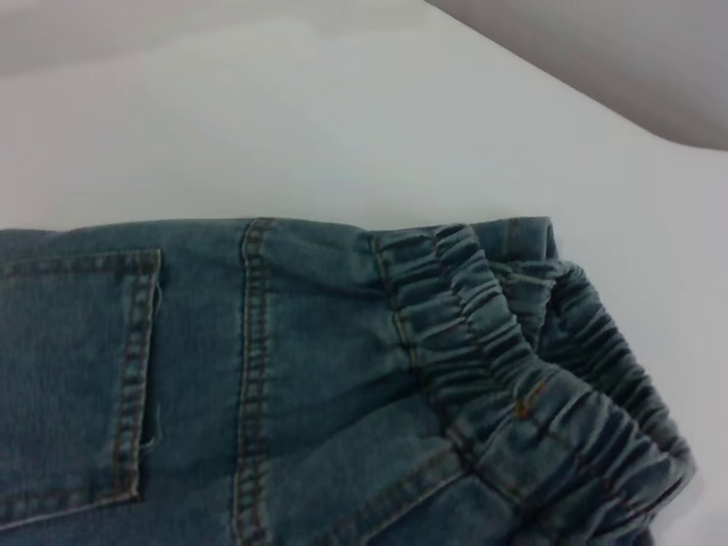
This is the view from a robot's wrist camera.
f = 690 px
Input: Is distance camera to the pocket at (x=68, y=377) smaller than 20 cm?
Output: No.
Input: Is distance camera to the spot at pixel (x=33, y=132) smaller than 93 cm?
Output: Yes.
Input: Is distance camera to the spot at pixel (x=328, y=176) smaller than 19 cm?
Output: No.
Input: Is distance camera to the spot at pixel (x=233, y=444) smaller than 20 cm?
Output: No.
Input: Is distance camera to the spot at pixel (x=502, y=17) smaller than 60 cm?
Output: Yes.
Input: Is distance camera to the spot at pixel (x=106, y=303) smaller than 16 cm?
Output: No.
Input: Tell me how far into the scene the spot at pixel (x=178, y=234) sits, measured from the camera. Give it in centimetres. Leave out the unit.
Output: 30.6
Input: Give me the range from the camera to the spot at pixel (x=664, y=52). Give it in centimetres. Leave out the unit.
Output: 35.0
